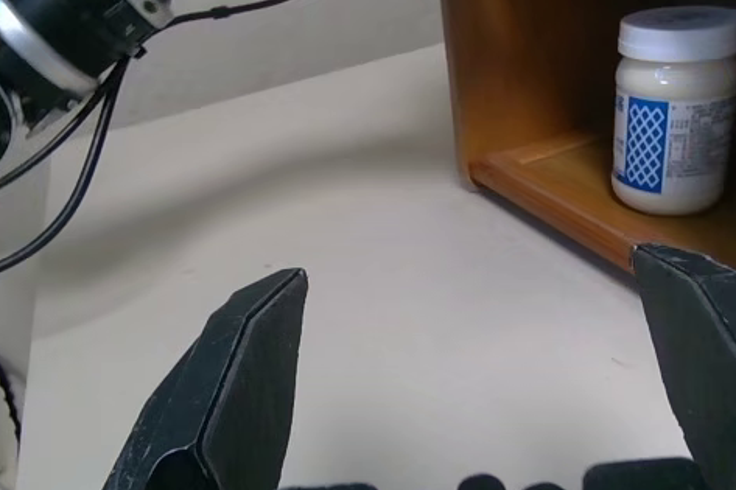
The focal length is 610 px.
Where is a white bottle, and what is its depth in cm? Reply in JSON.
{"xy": [677, 70], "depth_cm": 24.8}
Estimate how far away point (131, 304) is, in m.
0.291
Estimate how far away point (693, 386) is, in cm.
8.4
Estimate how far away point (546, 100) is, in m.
0.363
